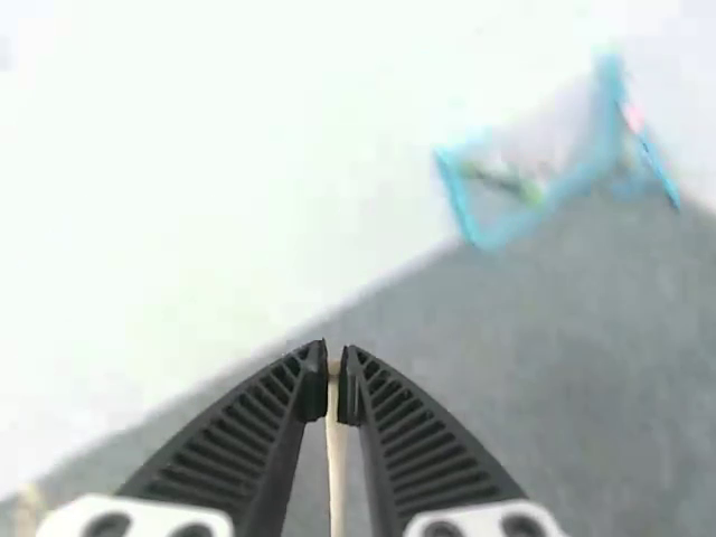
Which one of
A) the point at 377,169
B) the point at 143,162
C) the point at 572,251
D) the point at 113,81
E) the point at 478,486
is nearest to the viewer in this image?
the point at 478,486

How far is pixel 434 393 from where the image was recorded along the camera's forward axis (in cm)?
46.5

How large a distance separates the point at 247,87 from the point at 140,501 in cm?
35.9

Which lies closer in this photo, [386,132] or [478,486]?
[478,486]

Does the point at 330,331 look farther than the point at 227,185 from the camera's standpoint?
Yes

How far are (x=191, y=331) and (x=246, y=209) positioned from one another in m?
0.140

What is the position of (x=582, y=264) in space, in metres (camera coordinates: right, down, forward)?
(0.219, -0.005, 0.519)

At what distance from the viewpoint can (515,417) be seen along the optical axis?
42.4cm

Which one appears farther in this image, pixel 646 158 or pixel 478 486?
pixel 646 158

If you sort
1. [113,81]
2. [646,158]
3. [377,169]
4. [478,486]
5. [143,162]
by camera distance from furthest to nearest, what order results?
[646,158] → [377,169] → [143,162] → [113,81] → [478,486]

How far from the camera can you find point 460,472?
0.284 ft

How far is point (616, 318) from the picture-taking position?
0.464 meters

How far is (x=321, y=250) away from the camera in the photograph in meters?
0.509

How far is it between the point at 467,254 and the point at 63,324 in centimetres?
40.7

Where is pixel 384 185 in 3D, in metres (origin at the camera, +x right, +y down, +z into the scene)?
(0.015, -0.083, 0.499)

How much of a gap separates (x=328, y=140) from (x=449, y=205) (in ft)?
0.560

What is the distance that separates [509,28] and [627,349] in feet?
0.998

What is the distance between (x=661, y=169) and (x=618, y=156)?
0.184ft

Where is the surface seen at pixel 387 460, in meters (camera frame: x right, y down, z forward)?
(0.003, 0.034, 0.090)

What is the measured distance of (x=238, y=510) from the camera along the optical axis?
0.078m

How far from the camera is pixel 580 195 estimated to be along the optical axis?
0.592 meters

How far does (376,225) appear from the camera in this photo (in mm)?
523

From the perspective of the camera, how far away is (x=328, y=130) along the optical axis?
0.438 meters
